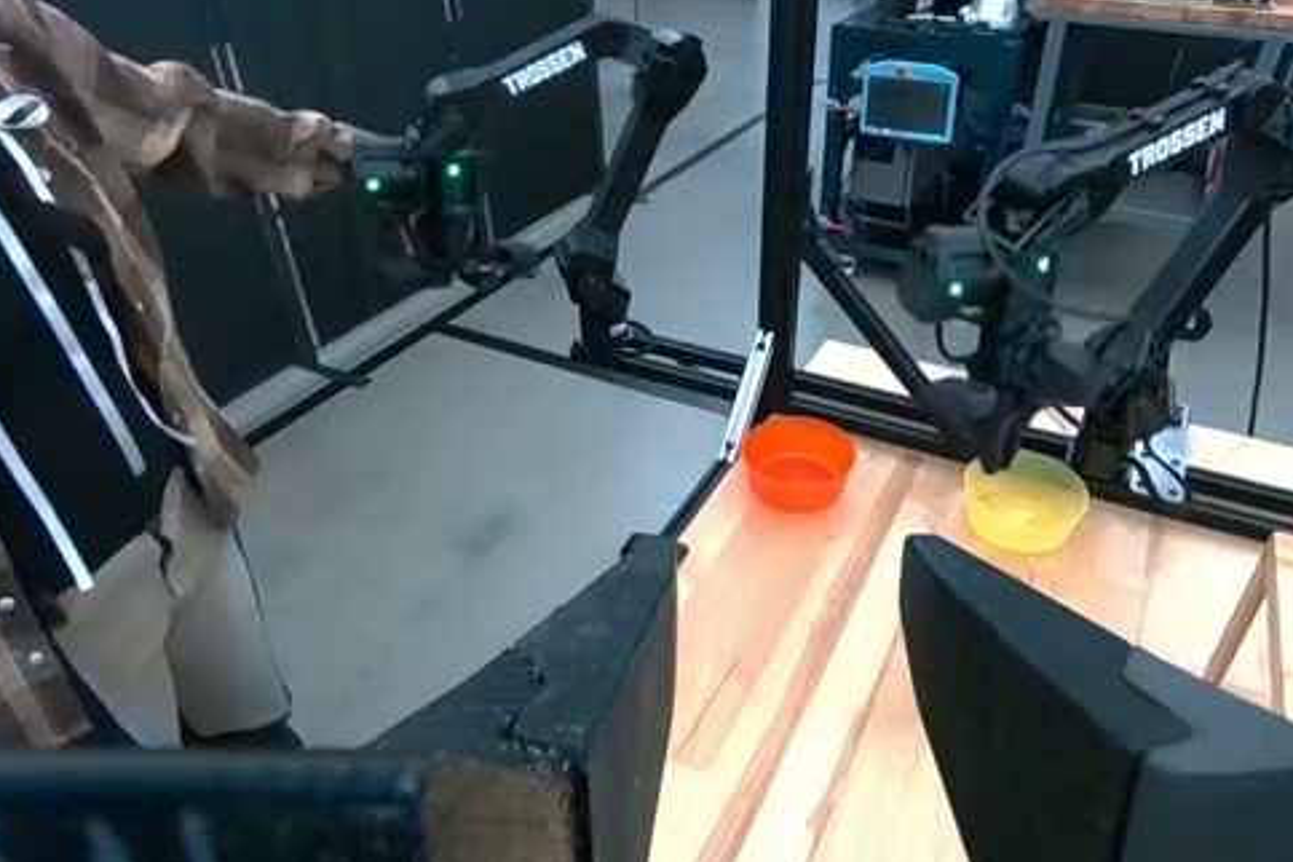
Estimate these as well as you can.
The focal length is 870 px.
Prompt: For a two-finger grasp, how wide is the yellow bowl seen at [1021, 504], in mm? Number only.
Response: 121

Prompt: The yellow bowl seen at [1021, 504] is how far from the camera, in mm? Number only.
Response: 833

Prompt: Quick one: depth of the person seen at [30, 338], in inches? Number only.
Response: 18.8

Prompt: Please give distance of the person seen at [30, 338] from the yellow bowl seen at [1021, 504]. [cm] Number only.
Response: 78.2

